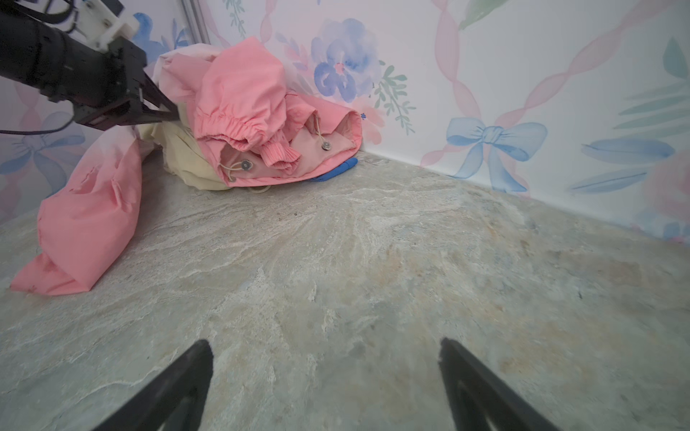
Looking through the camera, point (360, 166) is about 0.487 m away.
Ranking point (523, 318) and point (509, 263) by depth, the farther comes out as point (509, 263).
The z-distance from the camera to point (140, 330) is 0.277 m.
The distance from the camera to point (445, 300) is 0.292 m.
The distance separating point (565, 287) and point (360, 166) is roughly 0.345 m.
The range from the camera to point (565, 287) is 0.300 m.
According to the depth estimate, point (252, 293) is 0.305 m from the camera.
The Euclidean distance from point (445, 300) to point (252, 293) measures 0.238 m.
